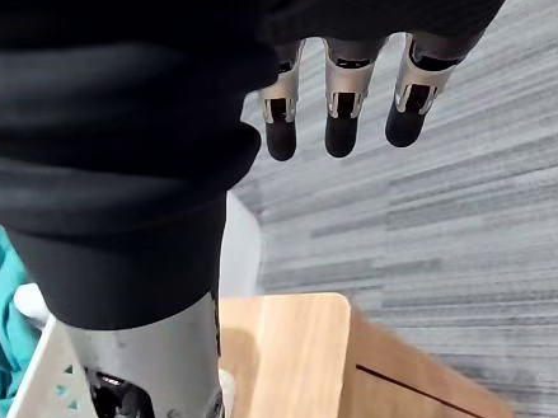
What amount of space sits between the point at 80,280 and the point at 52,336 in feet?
0.666

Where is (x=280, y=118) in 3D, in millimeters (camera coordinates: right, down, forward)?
(1, -37, 163)

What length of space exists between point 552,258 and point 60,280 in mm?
741

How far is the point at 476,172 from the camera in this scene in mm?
783

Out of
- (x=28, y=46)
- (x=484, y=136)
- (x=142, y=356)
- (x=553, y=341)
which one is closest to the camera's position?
(x=28, y=46)

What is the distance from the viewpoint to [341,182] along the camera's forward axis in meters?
0.997

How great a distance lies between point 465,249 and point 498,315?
5.37 inches

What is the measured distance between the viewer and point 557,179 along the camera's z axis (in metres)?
0.679

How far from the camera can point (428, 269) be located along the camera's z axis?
735 mm

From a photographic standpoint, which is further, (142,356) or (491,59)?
(491,59)

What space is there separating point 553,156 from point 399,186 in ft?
0.954

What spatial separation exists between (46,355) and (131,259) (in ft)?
0.678

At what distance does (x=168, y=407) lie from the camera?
0.075 m

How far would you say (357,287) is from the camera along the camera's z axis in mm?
809

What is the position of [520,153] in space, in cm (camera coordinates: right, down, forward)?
(46.9, -10.8, 74.6)

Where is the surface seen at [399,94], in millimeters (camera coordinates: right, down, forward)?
(48, -45, 155)

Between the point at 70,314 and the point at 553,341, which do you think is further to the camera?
the point at 553,341

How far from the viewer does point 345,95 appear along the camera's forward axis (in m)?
0.162

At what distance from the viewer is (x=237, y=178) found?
0.228ft

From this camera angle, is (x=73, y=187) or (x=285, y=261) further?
(x=285, y=261)

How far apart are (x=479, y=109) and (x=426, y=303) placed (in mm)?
455

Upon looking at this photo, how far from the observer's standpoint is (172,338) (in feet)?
0.229

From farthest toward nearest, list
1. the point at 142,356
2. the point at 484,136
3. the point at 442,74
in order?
the point at 484,136 → the point at 442,74 → the point at 142,356
